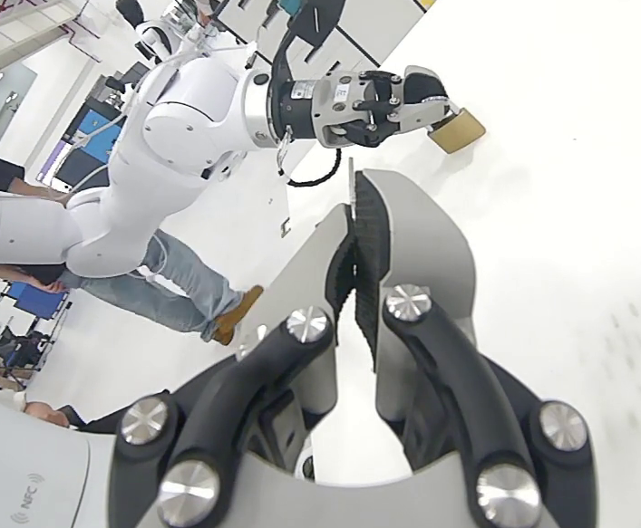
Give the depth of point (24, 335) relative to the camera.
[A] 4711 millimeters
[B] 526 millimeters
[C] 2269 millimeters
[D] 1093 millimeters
[A]
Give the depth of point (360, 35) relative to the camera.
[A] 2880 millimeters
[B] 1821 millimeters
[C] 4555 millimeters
[B]
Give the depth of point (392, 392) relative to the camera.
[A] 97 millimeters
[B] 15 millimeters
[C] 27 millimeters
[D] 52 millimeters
[A]
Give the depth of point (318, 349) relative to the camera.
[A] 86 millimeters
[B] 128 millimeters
[A]
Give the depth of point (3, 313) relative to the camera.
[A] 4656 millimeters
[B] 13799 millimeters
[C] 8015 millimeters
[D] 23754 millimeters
[A]
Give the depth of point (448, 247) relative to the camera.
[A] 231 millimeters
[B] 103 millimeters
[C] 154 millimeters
[B]
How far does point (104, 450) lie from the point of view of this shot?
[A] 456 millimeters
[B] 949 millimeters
[A]
